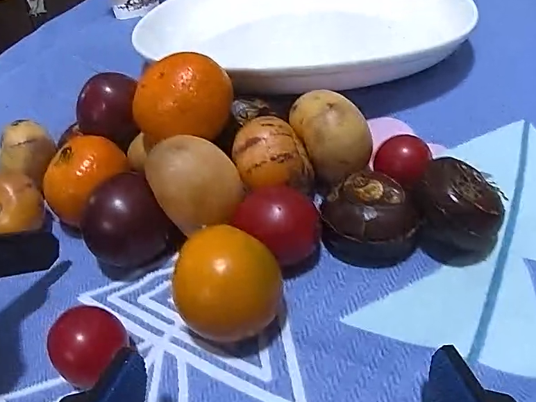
[request] If this photo were rotated a quarter turn counterclockwise, would the dark brown fruit at pixel 369,221 end up above or below the smooth orange fruit at pixel 226,284?
[reply] above
[request] In a horizontally flipped copy of this photo, which side would the smooth orange fruit at pixel 226,284 be on compared with the dark brown fruit at pixel 369,221, left or right?
[reply] right
